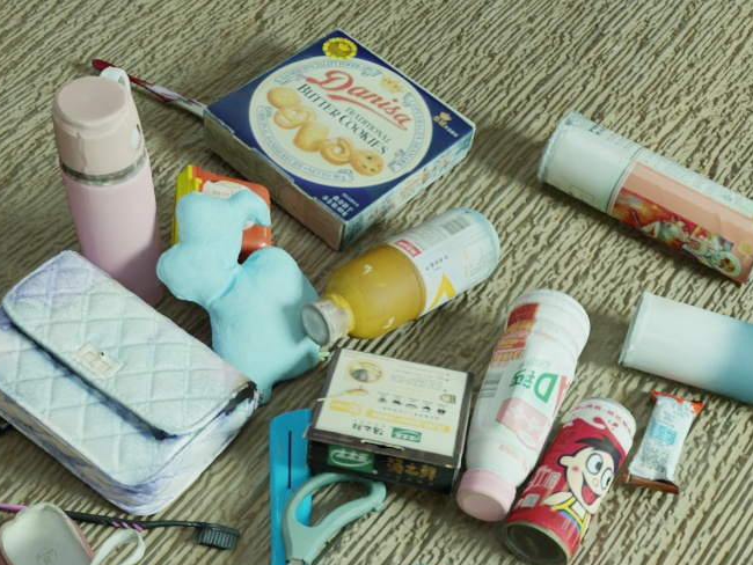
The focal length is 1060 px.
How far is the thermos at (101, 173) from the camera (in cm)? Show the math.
Edges: (91, 76), (147, 303)
True size parallel to the image plane ~ 18.3 cm
Apparent size = sqrt((147 - 91)**2 + (303 - 76)**2) = 234 px
Depth = focal length * true size / apparent size = 1060 * 18.3 / 234 = 82.9 cm
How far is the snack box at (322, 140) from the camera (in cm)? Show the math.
Edges: (204, 113), (473, 136)
True size parallel to the image plane ~ 25.0 cm
Apparent size = sqrt((473 - 204)**2 + (136 - 113)**2) = 270 px
Depth = focal length * true size / apparent size = 1060 * 25.0 / 270 = 98.1 cm
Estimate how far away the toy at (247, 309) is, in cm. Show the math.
Edges: (180, 198), (311, 368)
True size parallel to the image plane ~ 17.0 cm
Apparent size = sqrt((311 - 180)**2 + (368 - 198)**2) = 215 px
Depth = focal length * true size / apparent size = 1060 * 17.0 / 215 = 83.8 cm
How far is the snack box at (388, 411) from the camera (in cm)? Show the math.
Edges: (312, 408), (467, 433)
True size parallel to the image plane ~ 11.7 cm
Apparent size = sqrt((467 - 312)**2 + (433 - 408)**2) = 157 px
Depth = focal length * true size / apparent size = 1060 * 11.7 / 157 = 79.0 cm
